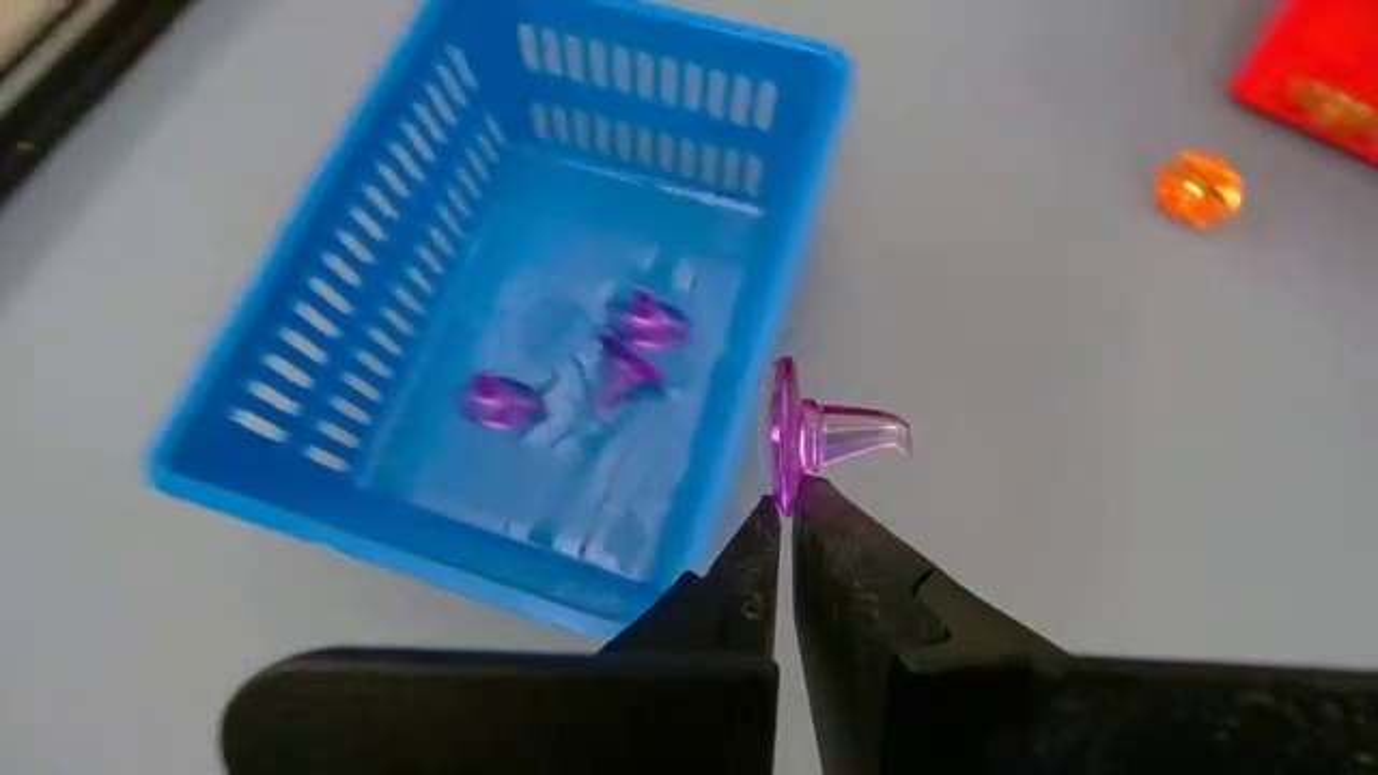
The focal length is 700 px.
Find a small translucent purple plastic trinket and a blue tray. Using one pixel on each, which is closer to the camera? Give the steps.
Small translucent purple plastic trinket: at (500, 401), depth ≈ 19.3 cm
Blue tray: at (582, 153), depth ≈ 22.5 cm
Compare the depths: 19.3 < 22.5
Closer: small translucent purple plastic trinket
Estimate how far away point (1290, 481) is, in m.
0.19
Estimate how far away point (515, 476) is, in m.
0.19
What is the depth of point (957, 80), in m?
0.24
